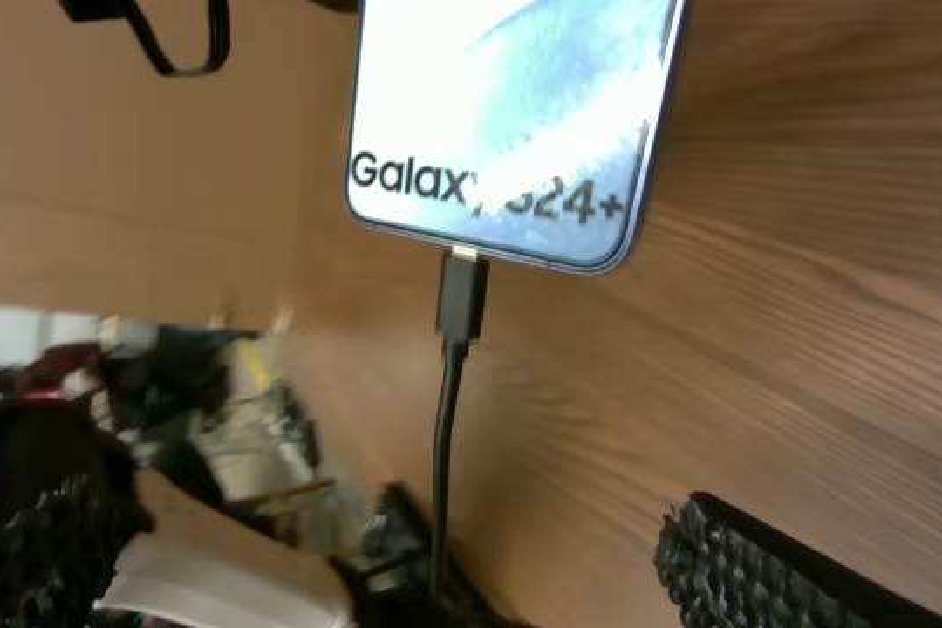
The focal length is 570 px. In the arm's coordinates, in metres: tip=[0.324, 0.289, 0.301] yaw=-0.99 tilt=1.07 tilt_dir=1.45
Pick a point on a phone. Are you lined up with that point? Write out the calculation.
Phone: at (510, 88)
Where the gripper would land if lowered vertically: (919, 452)
Error right in the picture ~ 0.008 m (measured parallel to the ground, though from here the point appears left of the landing spot)
Error up in the picture ~ 0.082 m
Picture right, in the arm's axes = (cos(yaw), sin(yaw)) = (cos(-0.99), sin(-0.99)) = (0.549, -0.836)
Picture up, in the arm's axes = (-sin(yaw), cos(yaw)) = (0.836, 0.549)
Move = error right * picture right + error up * picture up = 0.008 * (0.549, -0.836) + 0.082 * (0.836, 0.549) = (0.073, 0.038) m
Goal = tip + move = (0.324, 0.289) + (0.073, 0.038) = (0.397, 0.327) m
Length of the move = sqrt(0.073**2 + 0.038**2) = 0.082 m
Lined up (within 0.02 m)? 0.082 >= 0.02, so no
